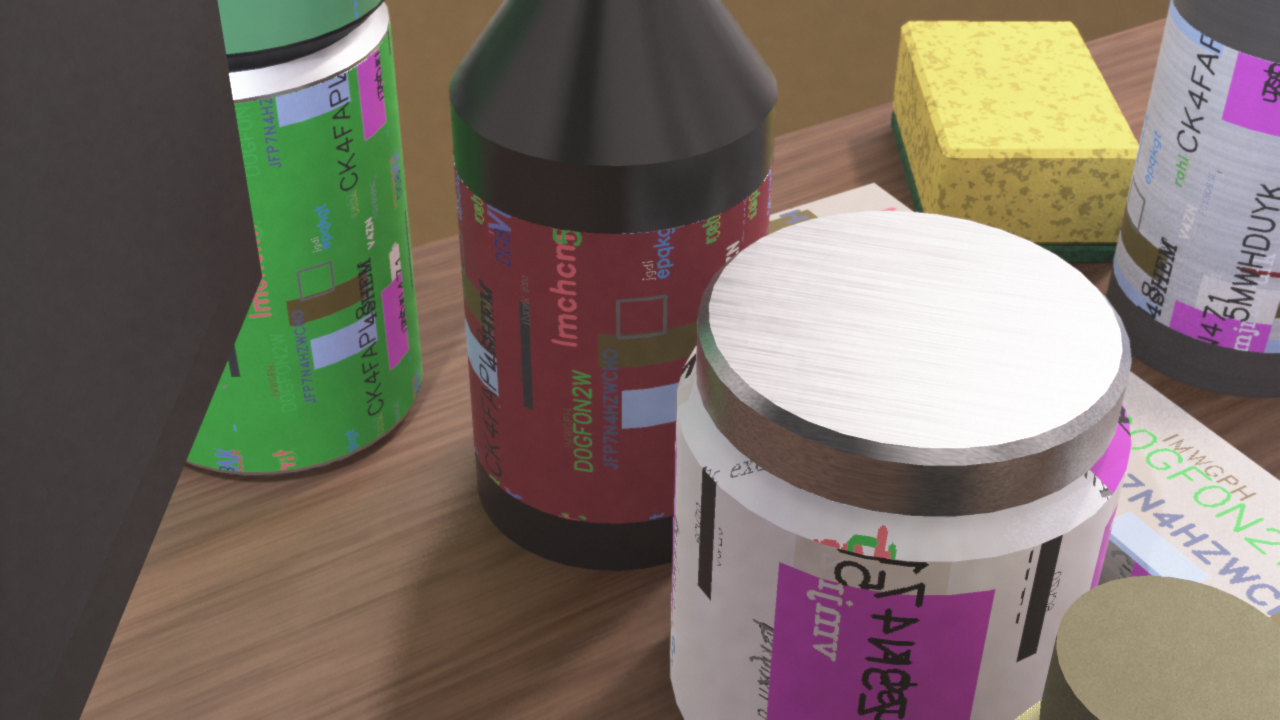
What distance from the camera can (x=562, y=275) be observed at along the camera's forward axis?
1.059 feet

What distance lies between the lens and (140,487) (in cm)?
20.2

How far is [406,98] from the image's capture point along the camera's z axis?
2563 mm

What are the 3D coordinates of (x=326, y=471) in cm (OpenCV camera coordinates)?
(-7.8, 2.8, 39.8)

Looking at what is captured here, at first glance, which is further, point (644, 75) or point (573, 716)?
point (573, 716)

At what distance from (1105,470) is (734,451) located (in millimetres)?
65

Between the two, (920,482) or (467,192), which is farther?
(467,192)

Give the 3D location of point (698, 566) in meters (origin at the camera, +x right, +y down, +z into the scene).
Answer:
(0.011, 0.038, 0.296)

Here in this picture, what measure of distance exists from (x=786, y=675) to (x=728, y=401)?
0.177ft

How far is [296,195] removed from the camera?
0.349m

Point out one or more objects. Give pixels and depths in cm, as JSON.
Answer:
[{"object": "jar", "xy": [890, 472], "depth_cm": 25.7}]

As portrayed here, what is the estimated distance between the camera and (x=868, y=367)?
0.895ft

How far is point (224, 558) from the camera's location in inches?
14.68

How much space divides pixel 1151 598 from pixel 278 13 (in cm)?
21.3

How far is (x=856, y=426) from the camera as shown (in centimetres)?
26.0

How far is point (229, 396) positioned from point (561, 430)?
8.5 centimetres

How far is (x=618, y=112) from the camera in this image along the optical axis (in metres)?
0.306

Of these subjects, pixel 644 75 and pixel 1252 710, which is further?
pixel 644 75
